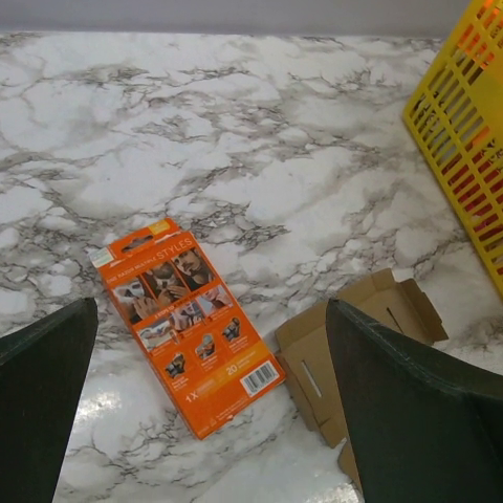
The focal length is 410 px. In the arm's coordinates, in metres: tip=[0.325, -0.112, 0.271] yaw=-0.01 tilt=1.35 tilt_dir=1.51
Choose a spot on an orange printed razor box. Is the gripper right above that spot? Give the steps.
Orange printed razor box: pixel (209, 356)
Where the gripper would land: (151, 402)
Error right in the image: about 0.047 m
Error up in the image: about 0.038 m
Image right, in the arm's axes = (cos(yaw), sin(yaw)) = (cos(-0.01), sin(-0.01)) = (1.000, -0.010)
Image up, in the arm's axes = (-sin(yaw), cos(yaw)) = (0.010, 1.000)
Move = error right * image right + error up * image up = 0.047 * (1.000, -0.010) + 0.038 * (0.010, 1.000) = (0.047, 0.038) m
New position = tip + move = (0.325, -0.112) + (0.047, 0.038) = (0.372, -0.074) m
Distance to move = sqrt(0.047^2 + 0.038^2) = 0.060 m
Lined up (within 0.02 m)? 0.060 >= 0.02, so no
